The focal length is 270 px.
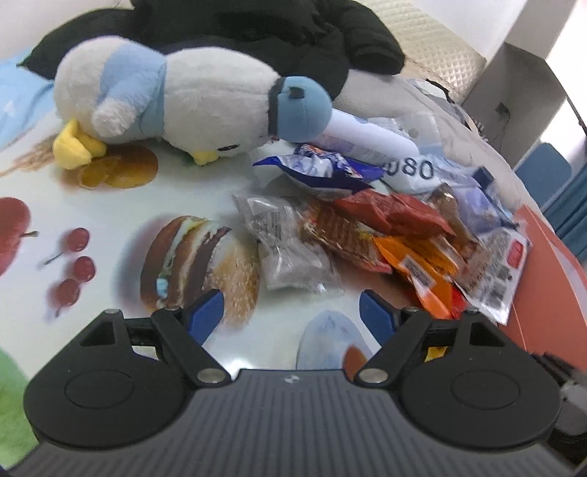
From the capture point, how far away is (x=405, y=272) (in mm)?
216

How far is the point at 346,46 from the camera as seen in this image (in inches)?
18.86

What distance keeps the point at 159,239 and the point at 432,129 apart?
457mm

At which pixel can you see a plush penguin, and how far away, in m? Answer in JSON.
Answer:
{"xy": [176, 99], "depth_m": 0.182}

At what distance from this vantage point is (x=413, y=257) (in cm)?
22.3

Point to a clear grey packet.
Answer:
[282, 246]

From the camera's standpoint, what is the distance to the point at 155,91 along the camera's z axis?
174 mm

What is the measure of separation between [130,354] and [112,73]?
202 mm

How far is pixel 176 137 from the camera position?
0.692 ft

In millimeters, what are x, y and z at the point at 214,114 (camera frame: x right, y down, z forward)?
(-62, -92, 197)

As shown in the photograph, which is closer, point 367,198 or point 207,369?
point 207,369

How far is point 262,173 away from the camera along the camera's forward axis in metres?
0.281

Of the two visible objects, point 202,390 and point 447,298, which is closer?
point 202,390

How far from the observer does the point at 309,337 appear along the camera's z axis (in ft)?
0.596

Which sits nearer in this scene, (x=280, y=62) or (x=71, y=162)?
(x=71, y=162)

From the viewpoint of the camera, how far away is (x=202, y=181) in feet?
0.793

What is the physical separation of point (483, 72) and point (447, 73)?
32.2 centimetres

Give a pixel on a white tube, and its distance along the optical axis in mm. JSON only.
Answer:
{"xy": [367, 135], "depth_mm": 340}

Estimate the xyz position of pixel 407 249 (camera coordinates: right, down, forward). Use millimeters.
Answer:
(101, 17, 227)

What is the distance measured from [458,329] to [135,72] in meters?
0.252
